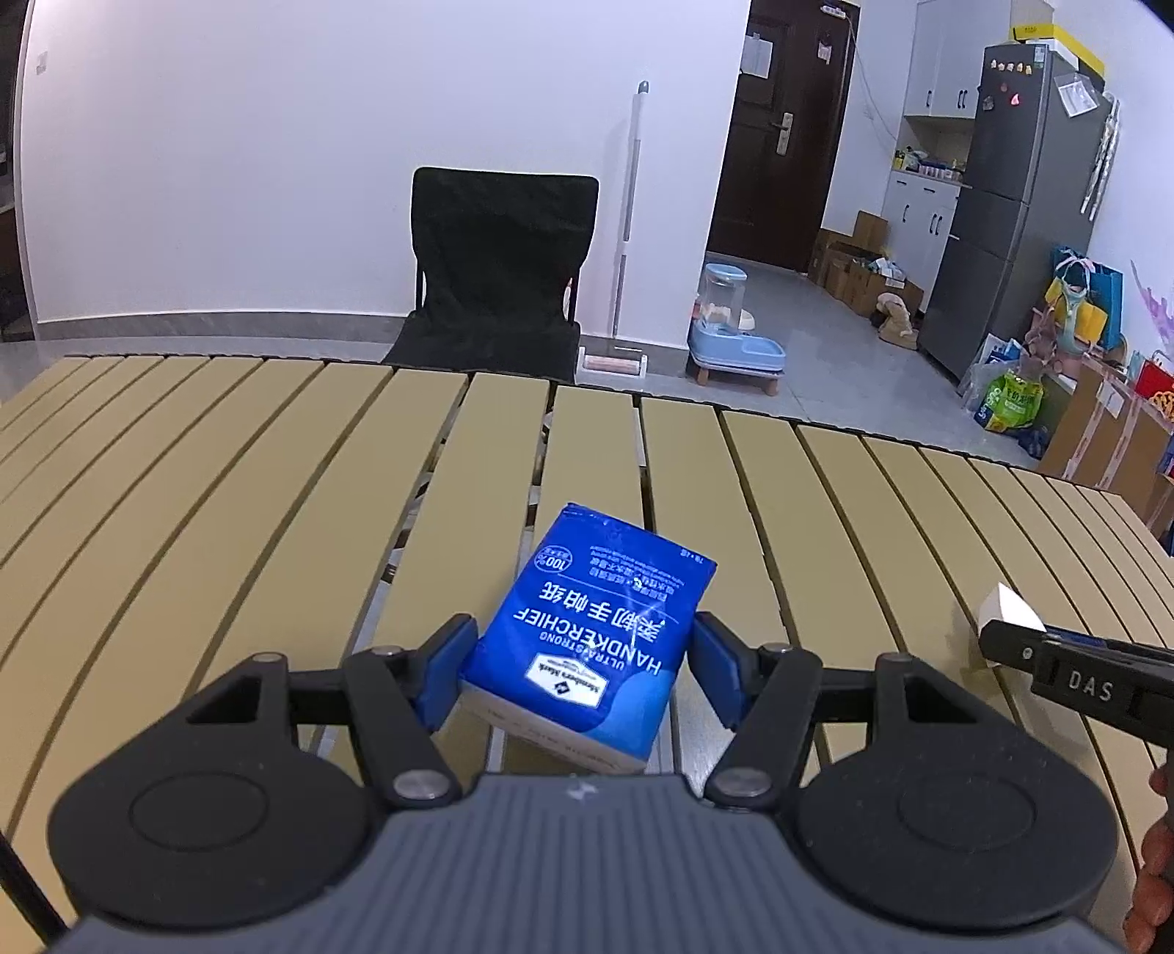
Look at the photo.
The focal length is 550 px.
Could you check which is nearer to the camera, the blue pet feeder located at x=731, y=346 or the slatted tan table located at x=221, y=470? The slatted tan table
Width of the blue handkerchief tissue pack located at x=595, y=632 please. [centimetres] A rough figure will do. About 5 cm
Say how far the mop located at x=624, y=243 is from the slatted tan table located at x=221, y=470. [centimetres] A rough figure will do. About 136 cm
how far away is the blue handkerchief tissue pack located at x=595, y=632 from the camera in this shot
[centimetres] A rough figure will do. About 14 cm
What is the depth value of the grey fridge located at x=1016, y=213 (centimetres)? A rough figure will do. About 159 cm
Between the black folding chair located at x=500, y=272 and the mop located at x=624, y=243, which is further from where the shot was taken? The mop
